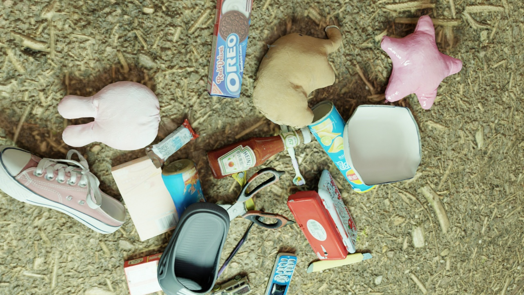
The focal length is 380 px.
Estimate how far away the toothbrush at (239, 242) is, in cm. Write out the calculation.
Edge pixels: (252, 210), (218, 277)
Physical size across the view ≈ 16.6 cm
Size in the image = √((252 − 218)² + (277 − 210)²) = 75 px
Depth = focal length × physical size ÷ size in the image = 380 × 16.6 ÷ 75 = 84.1 cm
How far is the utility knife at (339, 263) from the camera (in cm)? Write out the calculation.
Edge pixels: (307, 268), (370, 253)
Physical size across the view ≈ 16.0 cm
Size in the image = √((370 − 307)² + (268 − 253)²) = 65 px
Depth = focal length × physical size ÷ size in the image = 380 × 16.0 ÷ 65 = 93.5 cm
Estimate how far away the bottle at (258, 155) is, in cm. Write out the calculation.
Edge pixels: (210, 166), (310, 132)
Physical size across the view ≈ 20.6 cm
Size in the image = √((310 − 210)² + (166 − 132)²) = 106 px
Depth = focal length × physical size ÷ size in the image = 380 × 20.6 ÷ 106 = 73.8 cm
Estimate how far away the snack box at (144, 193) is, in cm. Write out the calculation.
Edge pixels: (131, 160), (161, 234)
Physical size across the view ≈ 15.1 cm
Size in the image = √((161 − 131)² + (234 − 160)²) = 80 px
Depth = focal length × physical size ÷ size in the image = 380 × 15.1 ÷ 80 = 71.7 cm
